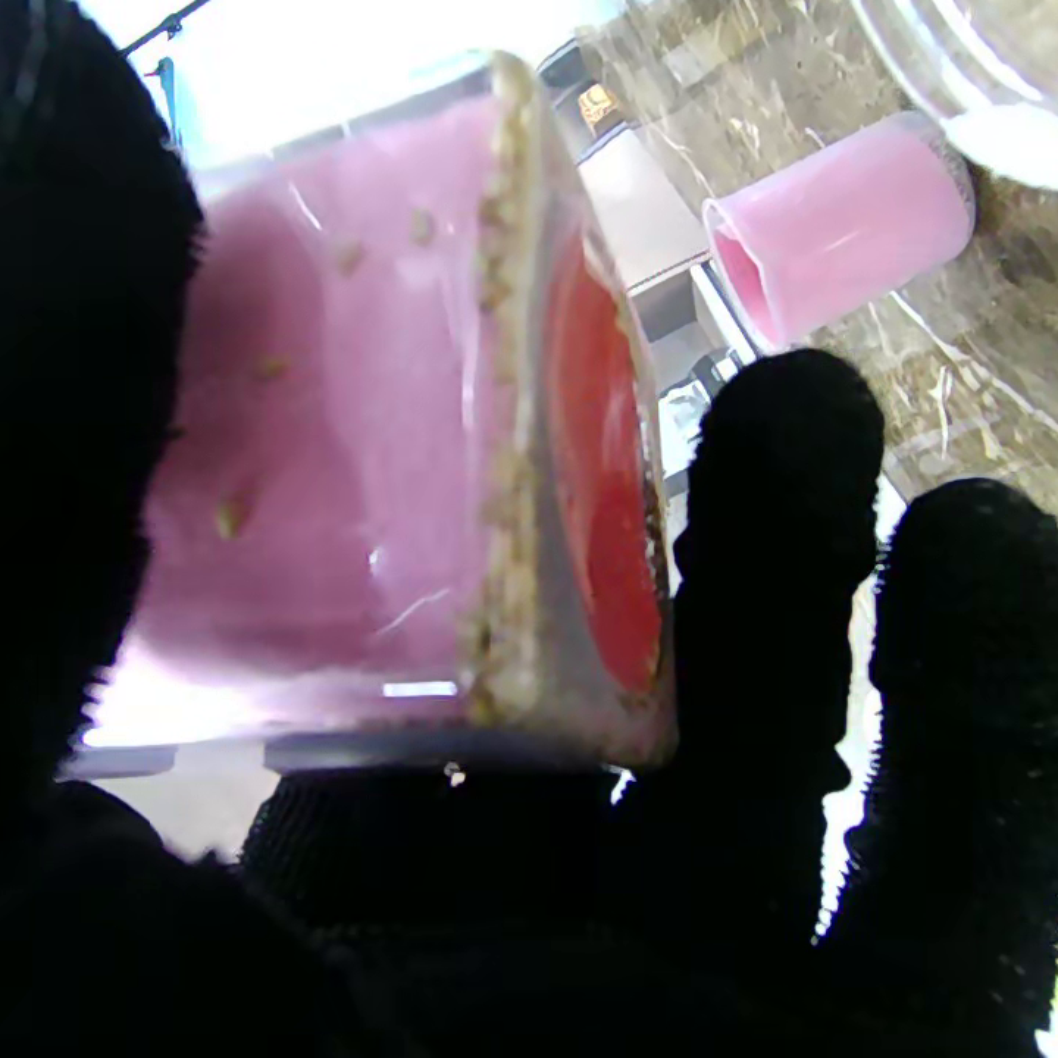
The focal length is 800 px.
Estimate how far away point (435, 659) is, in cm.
6.7
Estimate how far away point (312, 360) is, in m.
0.07
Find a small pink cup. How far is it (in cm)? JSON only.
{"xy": [838, 227], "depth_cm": 28.8}
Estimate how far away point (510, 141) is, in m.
0.07
